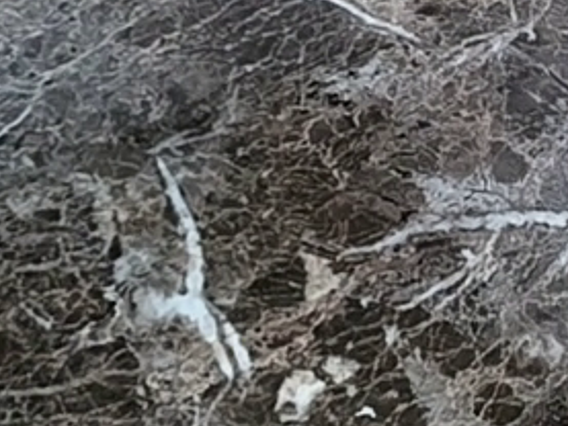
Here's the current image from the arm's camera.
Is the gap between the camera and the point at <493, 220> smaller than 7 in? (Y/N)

N.

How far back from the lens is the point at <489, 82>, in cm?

Approximately 25.6 cm.

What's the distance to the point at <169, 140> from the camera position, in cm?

Approximately 21.7 cm.

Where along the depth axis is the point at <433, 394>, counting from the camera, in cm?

Approximately 21.8 cm.

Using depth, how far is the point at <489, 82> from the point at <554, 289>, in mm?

Approximately 79 mm.

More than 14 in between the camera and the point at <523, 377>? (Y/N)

N.

